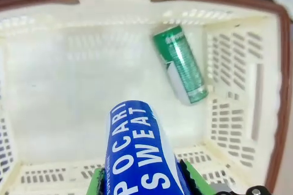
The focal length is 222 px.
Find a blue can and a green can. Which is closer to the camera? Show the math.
Blue can: pixel (142, 159), depth ≈ 12.1 cm
Green can: pixel (180, 64), depth ≈ 33.8 cm
Depths: 12.1 < 33.8
Answer: blue can
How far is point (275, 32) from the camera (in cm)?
20.5
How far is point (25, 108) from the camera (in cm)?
35.8
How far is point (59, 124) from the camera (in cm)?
37.6
